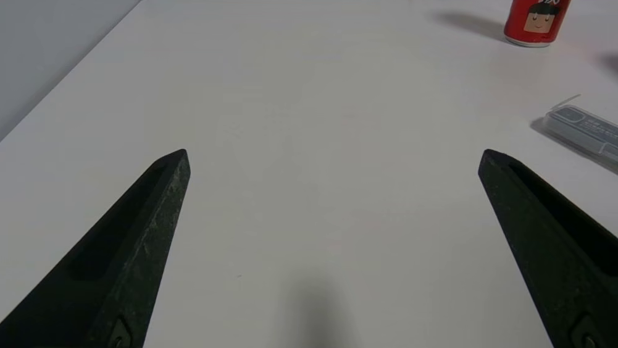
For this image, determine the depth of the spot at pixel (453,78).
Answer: Roughly 39.1 cm.
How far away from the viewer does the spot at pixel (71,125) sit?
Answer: Roughly 32.2 cm.
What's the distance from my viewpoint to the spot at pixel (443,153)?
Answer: Roughly 30.2 cm.
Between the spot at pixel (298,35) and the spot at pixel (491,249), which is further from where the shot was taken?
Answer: The spot at pixel (298,35).
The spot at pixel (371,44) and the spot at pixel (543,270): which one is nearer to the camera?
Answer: The spot at pixel (543,270).
